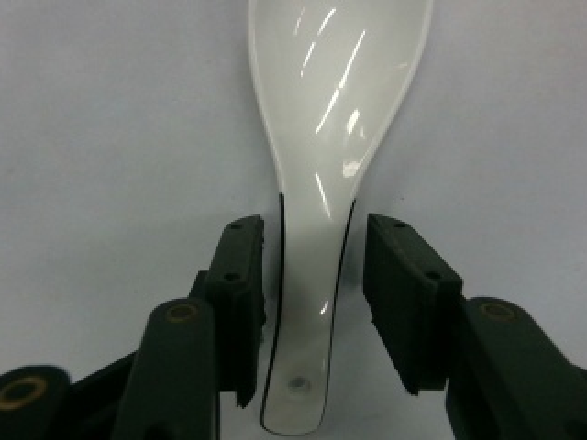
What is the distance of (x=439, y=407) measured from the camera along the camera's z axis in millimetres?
117

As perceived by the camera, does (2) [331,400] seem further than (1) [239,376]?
Yes

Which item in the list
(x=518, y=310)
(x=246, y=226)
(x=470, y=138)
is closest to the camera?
(x=518, y=310)

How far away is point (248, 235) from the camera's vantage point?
0.08 metres

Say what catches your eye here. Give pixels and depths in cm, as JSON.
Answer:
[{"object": "spoon", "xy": [325, 165], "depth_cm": 9.0}]

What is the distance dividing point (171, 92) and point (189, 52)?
0.038ft

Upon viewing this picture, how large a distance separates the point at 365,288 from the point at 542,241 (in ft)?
0.19

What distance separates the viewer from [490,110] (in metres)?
0.11

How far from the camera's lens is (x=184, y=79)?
4.06 inches

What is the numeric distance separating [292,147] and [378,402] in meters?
0.08

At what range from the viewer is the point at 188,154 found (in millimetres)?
105

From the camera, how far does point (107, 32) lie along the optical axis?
100 mm

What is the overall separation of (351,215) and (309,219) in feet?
0.04

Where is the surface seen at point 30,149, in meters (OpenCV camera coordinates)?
(-0.069, -0.019, 0.101)

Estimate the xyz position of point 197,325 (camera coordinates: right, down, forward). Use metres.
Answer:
(-0.015, 0.017, 0.062)

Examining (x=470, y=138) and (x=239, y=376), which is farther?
(x=470, y=138)

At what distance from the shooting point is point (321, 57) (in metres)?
0.09

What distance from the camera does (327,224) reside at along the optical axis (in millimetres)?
91
